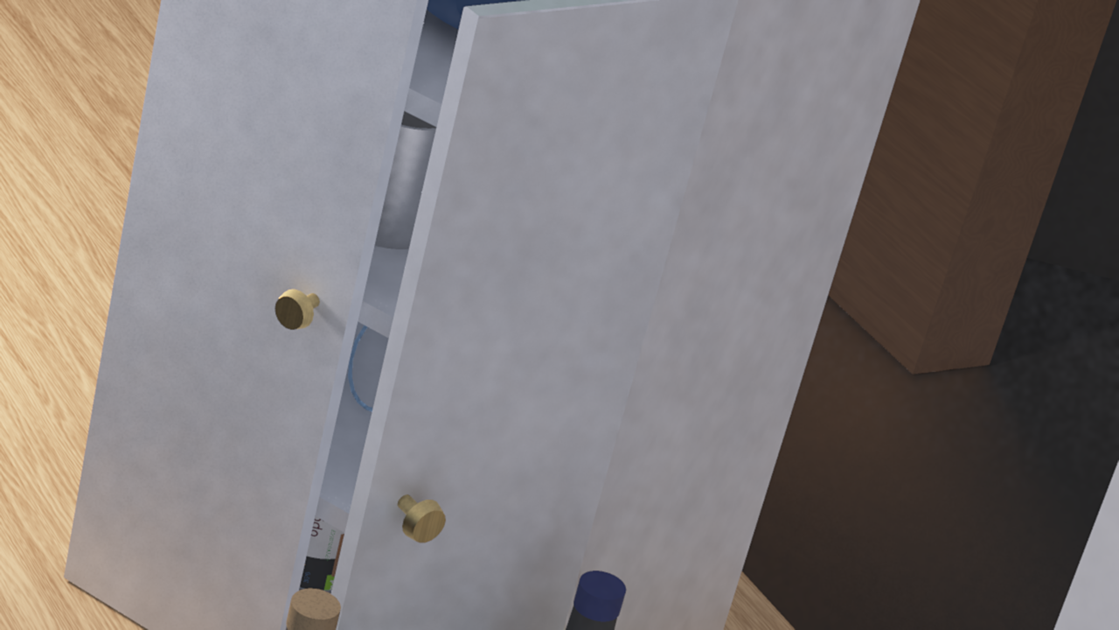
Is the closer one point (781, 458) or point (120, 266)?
point (120, 266)

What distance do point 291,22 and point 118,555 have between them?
0.471m

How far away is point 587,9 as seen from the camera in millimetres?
1614

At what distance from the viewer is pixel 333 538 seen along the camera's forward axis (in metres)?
2.156

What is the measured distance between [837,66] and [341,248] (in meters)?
0.352

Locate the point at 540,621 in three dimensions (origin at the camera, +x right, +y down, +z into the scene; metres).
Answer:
(-0.013, 0.204, 1.895)

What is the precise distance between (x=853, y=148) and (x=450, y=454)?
1.381 feet

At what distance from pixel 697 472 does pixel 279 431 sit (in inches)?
11.69

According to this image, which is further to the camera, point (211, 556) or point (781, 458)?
point (781, 458)

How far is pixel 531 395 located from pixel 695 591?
422 millimetres

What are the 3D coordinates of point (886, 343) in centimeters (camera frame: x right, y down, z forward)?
(48.4, 4.2, 421.9)

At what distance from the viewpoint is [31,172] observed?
2683 millimetres

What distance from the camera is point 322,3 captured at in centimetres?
184.4

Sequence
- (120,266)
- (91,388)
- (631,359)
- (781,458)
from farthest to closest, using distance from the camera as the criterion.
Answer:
1. (781,458)
2. (91,388)
3. (120,266)
4. (631,359)

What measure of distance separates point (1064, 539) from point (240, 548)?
80.89 inches

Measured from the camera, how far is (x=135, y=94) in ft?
9.416

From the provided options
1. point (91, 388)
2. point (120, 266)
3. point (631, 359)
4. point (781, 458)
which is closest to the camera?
point (631, 359)

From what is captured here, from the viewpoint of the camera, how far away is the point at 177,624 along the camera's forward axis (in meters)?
2.101

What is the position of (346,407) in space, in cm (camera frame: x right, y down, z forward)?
(-15.8, 6.9, 211.4)

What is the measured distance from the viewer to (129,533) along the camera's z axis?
2.098m

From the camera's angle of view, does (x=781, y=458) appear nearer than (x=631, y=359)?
No

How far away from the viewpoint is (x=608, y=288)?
1.755 meters

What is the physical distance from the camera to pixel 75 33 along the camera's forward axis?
9.702ft
